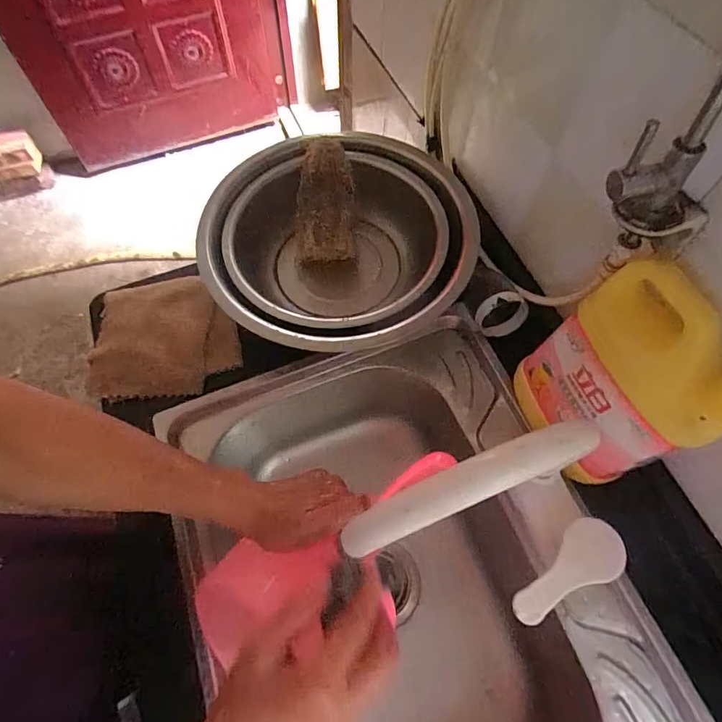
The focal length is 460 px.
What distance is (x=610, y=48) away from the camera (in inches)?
15.71

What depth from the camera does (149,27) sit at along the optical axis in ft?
4.07

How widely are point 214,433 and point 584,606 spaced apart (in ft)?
1.42

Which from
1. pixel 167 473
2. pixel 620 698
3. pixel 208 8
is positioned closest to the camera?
pixel 167 473

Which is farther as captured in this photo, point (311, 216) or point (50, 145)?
point (50, 145)

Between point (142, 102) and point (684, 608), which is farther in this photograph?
point (142, 102)

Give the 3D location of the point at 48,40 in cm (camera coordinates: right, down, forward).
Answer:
(-86.5, -88.9, 118.5)

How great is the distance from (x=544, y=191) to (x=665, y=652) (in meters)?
0.50

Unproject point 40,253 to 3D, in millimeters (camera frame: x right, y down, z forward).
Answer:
(-1103, -376, 1527)

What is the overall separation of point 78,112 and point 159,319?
1.27 metres

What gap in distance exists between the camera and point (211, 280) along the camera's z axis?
0.50m

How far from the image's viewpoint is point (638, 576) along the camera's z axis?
48.4 cm

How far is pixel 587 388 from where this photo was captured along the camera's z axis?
16.69 inches

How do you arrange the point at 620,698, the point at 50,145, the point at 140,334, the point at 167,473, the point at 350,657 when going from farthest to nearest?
the point at 50,145 → the point at 140,334 → the point at 620,698 → the point at 167,473 → the point at 350,657

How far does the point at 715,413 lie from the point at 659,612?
0.25 metres

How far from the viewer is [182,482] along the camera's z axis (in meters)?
0.37

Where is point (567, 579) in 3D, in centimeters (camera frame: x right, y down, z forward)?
(17.2, 18.1, 39.8)

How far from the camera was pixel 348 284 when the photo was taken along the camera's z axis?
0.62 m

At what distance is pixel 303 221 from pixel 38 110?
1.25 meters

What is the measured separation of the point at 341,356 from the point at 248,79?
4.823ft

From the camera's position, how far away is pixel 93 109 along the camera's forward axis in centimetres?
140.1

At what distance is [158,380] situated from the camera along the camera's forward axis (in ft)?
1.82

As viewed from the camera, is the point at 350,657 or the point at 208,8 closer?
the point at 350,657
